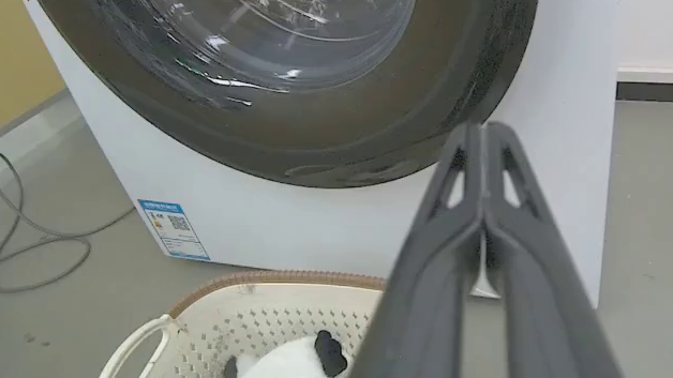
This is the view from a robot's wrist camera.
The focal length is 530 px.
Prompt: Looking at this photo, what's the depth of the surface at <667, 91>?
Response: 868 millimetres

Prompt: Would the surface at <29, 224> be farther from the viewpoint than the surface at <370, 278>? Reply YES or NO.
Response: YES

Prompt: How far from the camera would you say the surface at <106, 12> is?
Response: 553 millimetres

